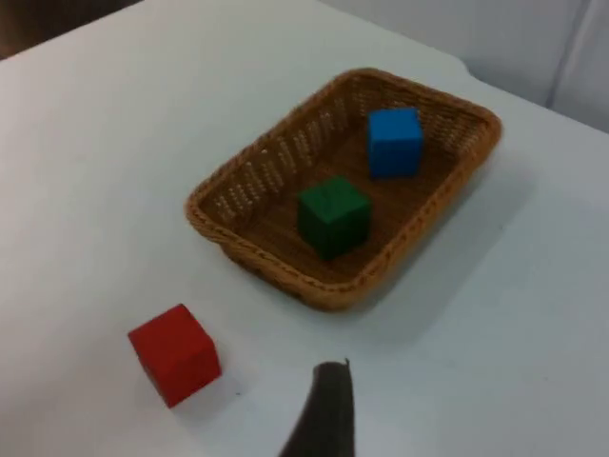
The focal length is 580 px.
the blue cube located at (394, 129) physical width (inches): 2.1
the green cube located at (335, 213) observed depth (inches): 19.9
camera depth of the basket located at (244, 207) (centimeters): 57.1
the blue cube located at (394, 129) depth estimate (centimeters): 58.1
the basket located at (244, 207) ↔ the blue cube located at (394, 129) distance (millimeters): 169
